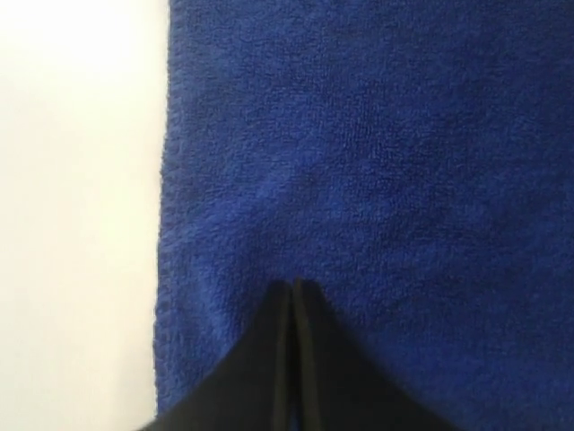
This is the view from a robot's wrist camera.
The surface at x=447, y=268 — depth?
0.123 m
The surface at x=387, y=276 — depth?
0.122 m
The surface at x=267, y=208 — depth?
0.125 m
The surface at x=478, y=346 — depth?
0.119 m
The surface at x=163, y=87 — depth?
0.136 m
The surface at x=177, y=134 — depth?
0.132 m
